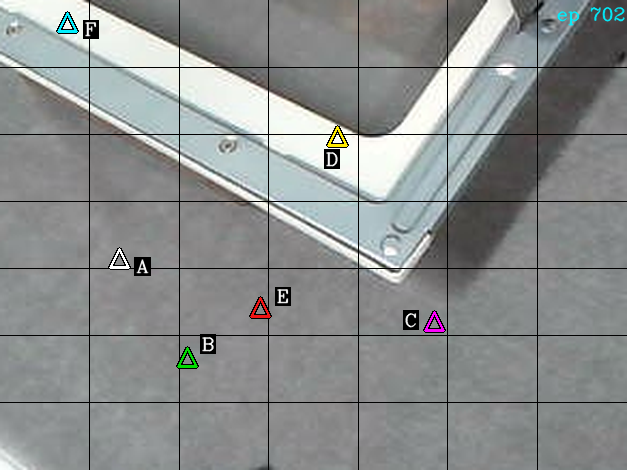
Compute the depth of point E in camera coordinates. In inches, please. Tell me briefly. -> The distance between the lens and point E is 15.0 inches.
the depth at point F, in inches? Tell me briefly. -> From the lens, point F is about 16.3 inches away.
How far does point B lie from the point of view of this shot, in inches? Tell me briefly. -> Measured from the camera, point B is 14.9 inches away.
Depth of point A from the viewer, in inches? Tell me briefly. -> Looking through the camera, point A is about 15.9 inches away.
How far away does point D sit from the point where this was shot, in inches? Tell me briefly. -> In camera coordinates, point D has a depth of 14.2 inches.
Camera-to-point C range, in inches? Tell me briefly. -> The range from the camera to point C is 14.3 inches.
